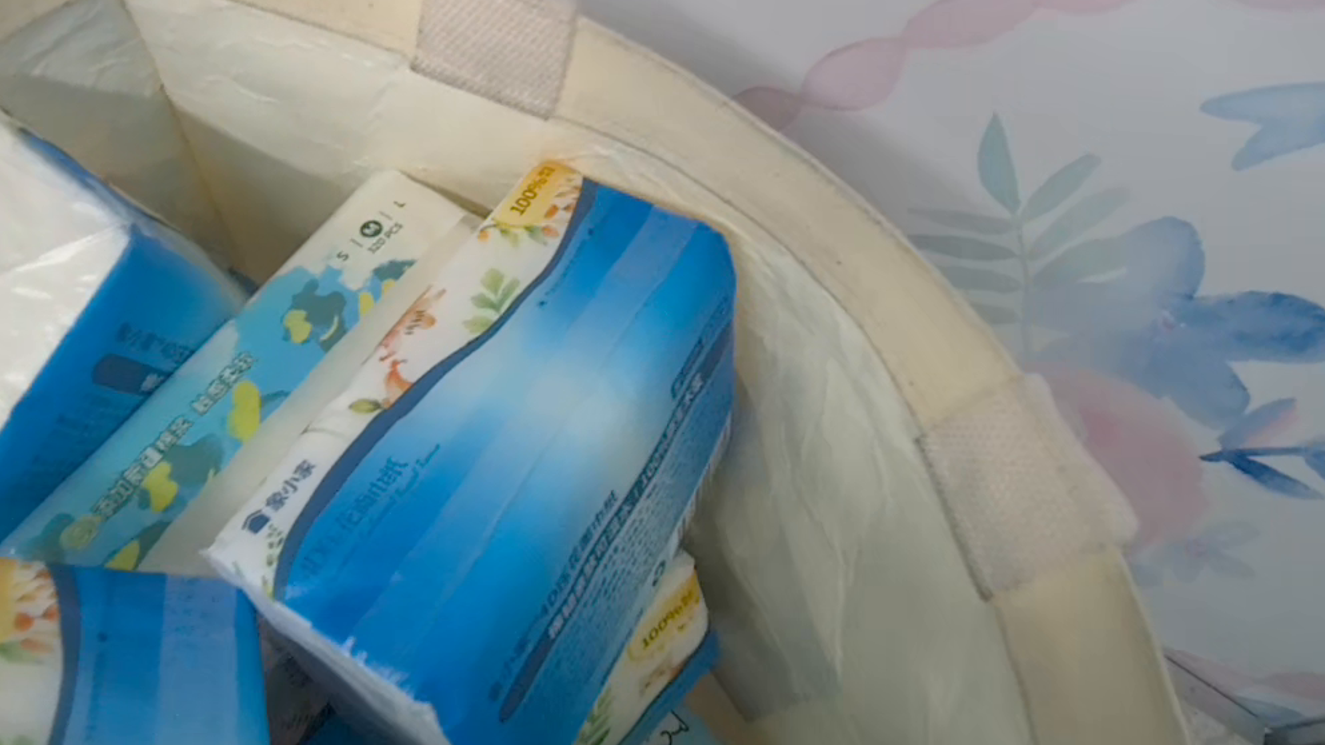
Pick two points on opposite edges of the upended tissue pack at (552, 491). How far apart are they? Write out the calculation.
Actual size ~ 9.1 cm
Edges: (376, 351), (661, 577)
Size in pixels = sqrt((661 - 376)**2 + (577 - 351)**2) = 364 px
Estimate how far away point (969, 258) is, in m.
0.437
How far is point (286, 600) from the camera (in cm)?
17.6
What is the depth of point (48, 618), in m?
0.164
